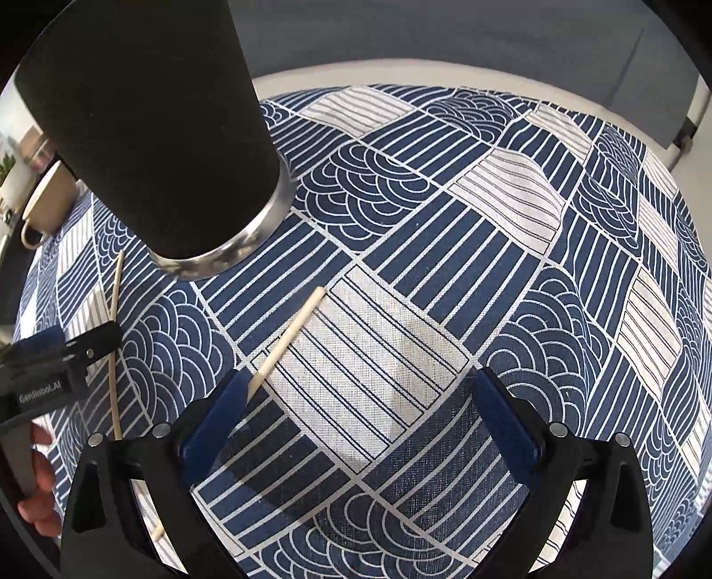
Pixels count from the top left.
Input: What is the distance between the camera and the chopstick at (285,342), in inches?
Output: 5.0
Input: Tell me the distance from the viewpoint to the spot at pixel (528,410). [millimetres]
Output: 75
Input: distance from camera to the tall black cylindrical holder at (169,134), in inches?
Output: 2.9
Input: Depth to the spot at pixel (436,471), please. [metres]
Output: 0.099
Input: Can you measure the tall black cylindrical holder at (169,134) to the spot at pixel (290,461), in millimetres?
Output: 147
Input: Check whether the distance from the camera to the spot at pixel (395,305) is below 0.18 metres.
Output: Yes
